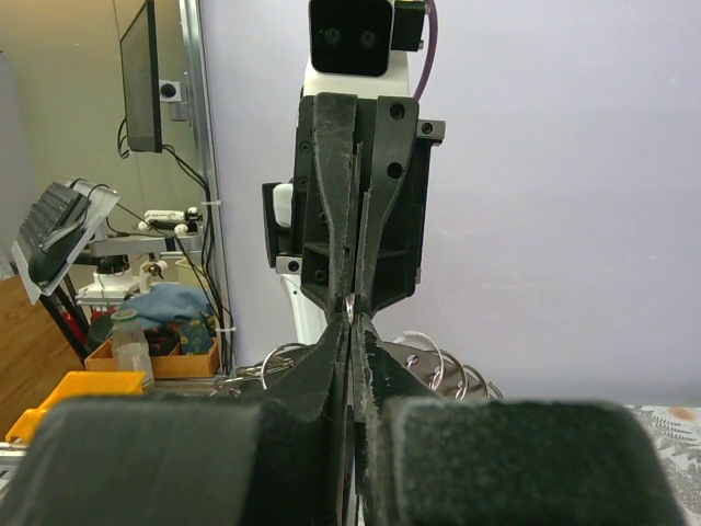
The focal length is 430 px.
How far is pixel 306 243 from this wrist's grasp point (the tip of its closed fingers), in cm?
7.8

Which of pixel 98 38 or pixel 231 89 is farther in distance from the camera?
pixel 98 38

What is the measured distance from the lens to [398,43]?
21.9cm

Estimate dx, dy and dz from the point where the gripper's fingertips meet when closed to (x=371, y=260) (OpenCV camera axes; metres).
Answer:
(0.007, -0.022, 0.018)

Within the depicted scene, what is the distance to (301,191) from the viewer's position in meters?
0.228

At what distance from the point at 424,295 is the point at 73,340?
1.421m

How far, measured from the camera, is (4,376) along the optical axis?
6.205 ft

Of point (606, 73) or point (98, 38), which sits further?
point (98, 38)

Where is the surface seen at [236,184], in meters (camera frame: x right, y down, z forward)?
(-0.224, -0.158, 0.811)

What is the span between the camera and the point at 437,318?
865 mm

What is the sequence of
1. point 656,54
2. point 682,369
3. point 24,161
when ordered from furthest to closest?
point 24,161 → point 682,369 → point 656,54

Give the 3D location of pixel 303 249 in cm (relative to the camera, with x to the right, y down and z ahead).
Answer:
(-2.6, -1.0, 21.9)

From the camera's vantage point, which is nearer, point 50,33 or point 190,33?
point 190,33

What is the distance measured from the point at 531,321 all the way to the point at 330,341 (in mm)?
826

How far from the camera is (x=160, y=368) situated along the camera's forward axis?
2.919 feet

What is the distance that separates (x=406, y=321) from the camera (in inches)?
34.34

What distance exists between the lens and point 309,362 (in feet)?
0.323

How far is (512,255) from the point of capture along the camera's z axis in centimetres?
81.6

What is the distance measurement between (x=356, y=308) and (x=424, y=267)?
2.295 ft

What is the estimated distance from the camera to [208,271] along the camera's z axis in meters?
0.848

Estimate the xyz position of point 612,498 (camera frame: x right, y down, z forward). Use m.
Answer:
(0.018, 0.016, 0.029)

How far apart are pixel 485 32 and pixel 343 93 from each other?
2.070 feet

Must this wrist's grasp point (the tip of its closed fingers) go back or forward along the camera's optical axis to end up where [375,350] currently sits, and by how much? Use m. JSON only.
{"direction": "back", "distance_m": 0.043}

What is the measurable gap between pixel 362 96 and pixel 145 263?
4.401 feet

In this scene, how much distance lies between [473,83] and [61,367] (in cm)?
244.8

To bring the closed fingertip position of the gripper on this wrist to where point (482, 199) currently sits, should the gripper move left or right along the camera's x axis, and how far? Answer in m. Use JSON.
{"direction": "right", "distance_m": 0.237}

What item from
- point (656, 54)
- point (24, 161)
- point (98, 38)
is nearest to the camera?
point (656, 54)
